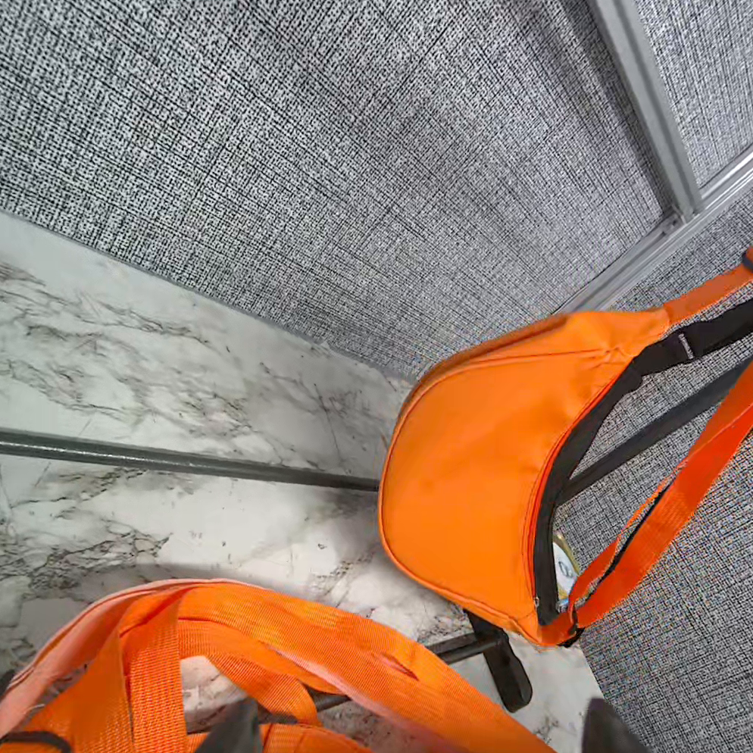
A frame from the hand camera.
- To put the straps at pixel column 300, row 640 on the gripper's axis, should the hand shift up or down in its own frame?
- Down.
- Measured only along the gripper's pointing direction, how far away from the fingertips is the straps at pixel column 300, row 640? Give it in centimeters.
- 18.9 cm.
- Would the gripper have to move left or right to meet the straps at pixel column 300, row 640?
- Left.
